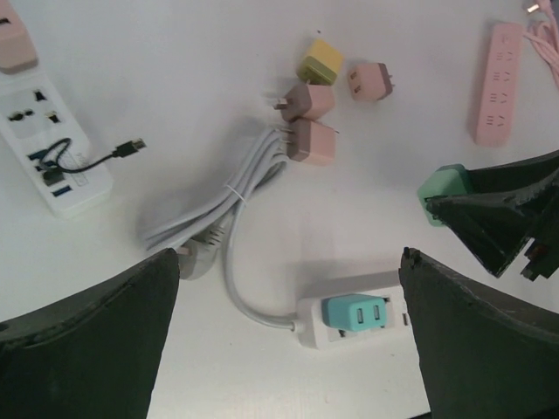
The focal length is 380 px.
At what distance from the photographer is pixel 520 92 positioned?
0.622 m

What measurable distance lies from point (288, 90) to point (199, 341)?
10.98 inches

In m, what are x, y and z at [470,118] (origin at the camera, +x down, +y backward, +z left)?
(-0.137, -0.552, -0.288)

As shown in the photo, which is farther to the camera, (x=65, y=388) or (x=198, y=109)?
(x=198, y=109)

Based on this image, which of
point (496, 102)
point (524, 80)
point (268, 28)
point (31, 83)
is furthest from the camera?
point (524, 80)

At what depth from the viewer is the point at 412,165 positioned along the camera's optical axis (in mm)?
483

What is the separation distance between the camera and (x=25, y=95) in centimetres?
28.5

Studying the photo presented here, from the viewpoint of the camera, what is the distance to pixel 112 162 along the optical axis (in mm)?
330

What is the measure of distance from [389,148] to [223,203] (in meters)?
0.245

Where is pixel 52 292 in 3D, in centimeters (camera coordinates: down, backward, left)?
(6.5, -29.4, 17.5)

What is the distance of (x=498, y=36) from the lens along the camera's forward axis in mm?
597

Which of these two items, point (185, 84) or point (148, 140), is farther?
point (185, 84)

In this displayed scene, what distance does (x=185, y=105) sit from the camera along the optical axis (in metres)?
0.368

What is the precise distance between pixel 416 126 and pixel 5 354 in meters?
0.513

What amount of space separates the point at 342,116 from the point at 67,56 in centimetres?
28.7

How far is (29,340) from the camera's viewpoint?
0.066 metres

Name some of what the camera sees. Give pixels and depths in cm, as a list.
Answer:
- yellow plug (320,61): 41.6 cm
- green plug (443,183): 31.3 cm
- strip (313,328): 34.8 cm

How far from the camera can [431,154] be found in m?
0.501
